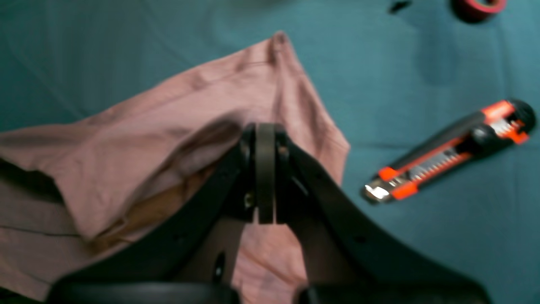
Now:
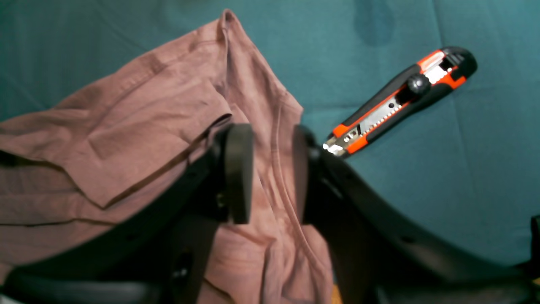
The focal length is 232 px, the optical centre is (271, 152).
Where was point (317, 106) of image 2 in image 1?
[366, 145]
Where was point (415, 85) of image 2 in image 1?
[479, 136]
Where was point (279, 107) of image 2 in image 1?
[325, 142]
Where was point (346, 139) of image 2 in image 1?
[392, 183]
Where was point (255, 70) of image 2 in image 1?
[302, 98]
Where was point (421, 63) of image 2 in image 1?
[487, 113]
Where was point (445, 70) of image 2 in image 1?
[509, 123]
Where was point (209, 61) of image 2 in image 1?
[256, 83]
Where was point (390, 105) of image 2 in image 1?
[446, 153]
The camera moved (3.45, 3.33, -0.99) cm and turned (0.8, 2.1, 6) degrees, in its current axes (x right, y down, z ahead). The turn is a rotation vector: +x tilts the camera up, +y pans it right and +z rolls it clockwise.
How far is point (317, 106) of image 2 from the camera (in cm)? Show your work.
In image 1: (366, 145)
Lens distortion: small
Without the rotation = (366, 145) rotated by (-0.8, -2.1, -6) degrees = (355, 139)
Shift in x = 355 - 317 = 38 px
Pixels from centre = 355 - 271 = 84 px
Depth = (focal length * move right - pixels from centre * move ahead) / shift = (232 * 3.45 - 84 * (-0.99)) / 38 = (800.4 - (-83.16)) / 38 = 883.56 / 38 = 23.3 cm
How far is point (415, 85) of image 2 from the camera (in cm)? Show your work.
In image 1: (479, 136)
Lens distortion: small
Without the rotation = (479, 136) rotated by (-0.8, -2.1, -6) degrees = (461, 119)
Shift in x = 461 - 415 = 46 px
Pixels from centre = 461 - 271 = 190 px
Depth = (focal length * move right - pixels from centre * move ahead) / shift = (232 * 3.45 - 190 * (-0.99)) / 46 = (800.4 - (-188.1)) / 46 = 988.5 / 46 = 21.5 cm
